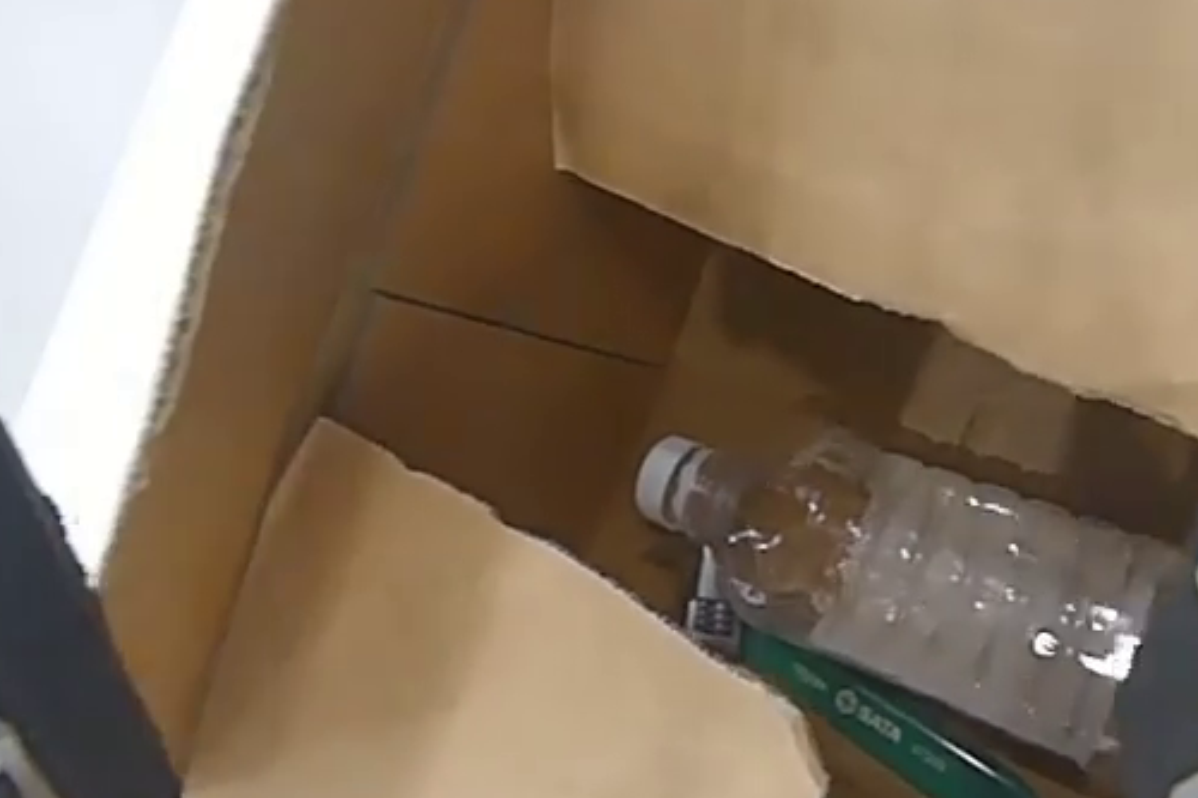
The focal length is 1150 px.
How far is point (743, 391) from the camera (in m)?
0.406
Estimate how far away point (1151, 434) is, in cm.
33.9
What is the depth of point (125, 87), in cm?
157.6
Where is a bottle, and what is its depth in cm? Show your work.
Pixel: (990, 602)
Endpoints: (850, 660), (931, 468)
Size in the image = sqrt((931 - 850)^2 + (660 - 468)^2) = 208 px
Physical size ≈ 6.6 cm
Distance = focal length * physical size / size in the image = 1150 * 6.6 / 208 = 36.5 cm
